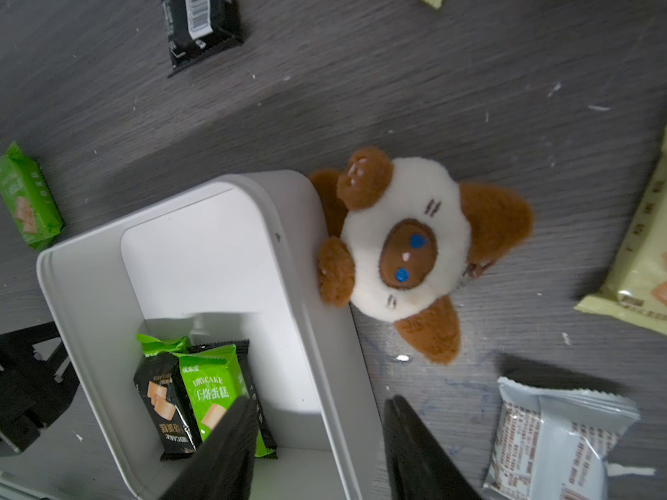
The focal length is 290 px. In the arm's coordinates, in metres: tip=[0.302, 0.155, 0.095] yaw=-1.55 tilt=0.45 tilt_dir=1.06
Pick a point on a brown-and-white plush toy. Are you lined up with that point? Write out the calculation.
Brown-and-white plush toy: at (410, 248)
Where the gripper would land: (386, 300)
Error right in the image ~ 0.017 m
Error up in the image ~ 0.041 m
Image right, in the arm's axes = (cos(yaw), sin(yaw)) = (cos(-1.55), sin(-1.55)) = (0.021, -1.000)
Image up, in the arm's axes = (-sin(yaw), cos(yaw)) = (1.000, 0.021)
Move = error right * image right + error up * image up = 0.017 * (0.021, -1.000) + 0.041 * (1.000, 0.021) = (0.041, -0.016) m
Goal = tip + move = (0.302, 0.155) + (0.041, -0.016) = (0.343, 0.139) m
Length of the move = sqrt(0.041**2 + (-0.016)**2) = 0.044 m
Lined up (within 0.02 m)? 0.044 >= 0.02, so no
